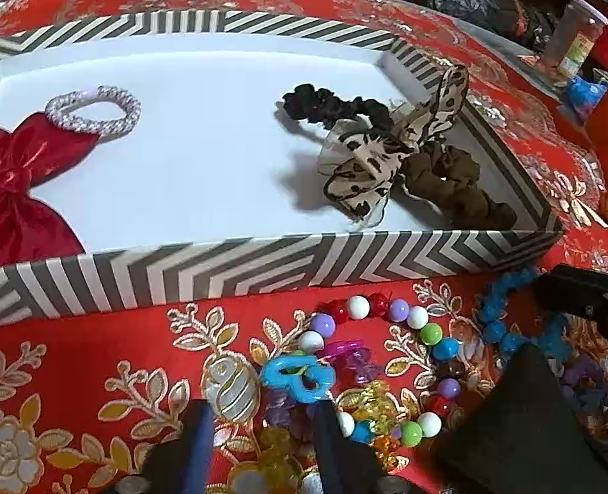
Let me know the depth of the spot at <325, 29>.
Somewhere near 28.9cm.

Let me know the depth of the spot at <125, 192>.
Somewhere near 16.8cm.

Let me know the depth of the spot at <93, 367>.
Somewhere near 11.9cm.

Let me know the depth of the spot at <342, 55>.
Somewhere near 31.1cm.

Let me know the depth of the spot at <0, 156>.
Somewhere near 14.0cm.

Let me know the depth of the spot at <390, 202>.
Somewhere near 20.5cm.

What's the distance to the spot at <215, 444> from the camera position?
About 11.4cm from the camera.

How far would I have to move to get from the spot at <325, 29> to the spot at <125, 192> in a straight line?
~22.1cm

